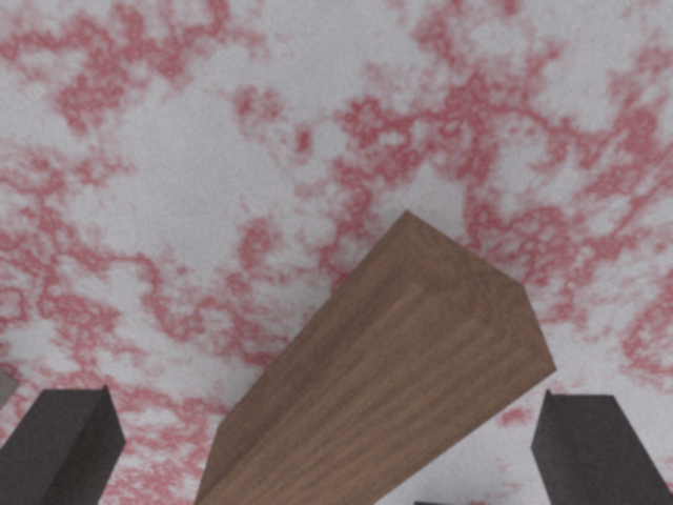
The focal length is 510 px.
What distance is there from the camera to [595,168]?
0.106 metres

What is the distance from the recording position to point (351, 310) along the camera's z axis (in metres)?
0.110

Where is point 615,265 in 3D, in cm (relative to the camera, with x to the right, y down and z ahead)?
(6.5, 0.3, 11.8)

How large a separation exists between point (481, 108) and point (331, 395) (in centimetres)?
6.6

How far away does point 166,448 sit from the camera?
6.65 inches

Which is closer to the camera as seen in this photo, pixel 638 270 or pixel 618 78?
pixel 618 78

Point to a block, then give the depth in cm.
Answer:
[381,378], 10.4 cm

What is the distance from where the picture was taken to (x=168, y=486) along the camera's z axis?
181 millimetres

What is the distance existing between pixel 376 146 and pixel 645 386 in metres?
0.102

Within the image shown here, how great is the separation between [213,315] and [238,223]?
0.099 feet

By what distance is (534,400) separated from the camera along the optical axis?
145mm

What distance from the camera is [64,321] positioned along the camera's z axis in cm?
14.0

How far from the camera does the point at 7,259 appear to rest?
0.129 m

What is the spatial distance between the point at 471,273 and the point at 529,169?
2.5 centimetres

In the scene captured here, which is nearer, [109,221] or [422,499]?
[109,221]

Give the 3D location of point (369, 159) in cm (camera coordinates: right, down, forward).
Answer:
(0.7, -2.0, 10.8)

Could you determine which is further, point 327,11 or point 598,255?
point 598,255

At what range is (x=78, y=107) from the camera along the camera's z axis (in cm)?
10.5
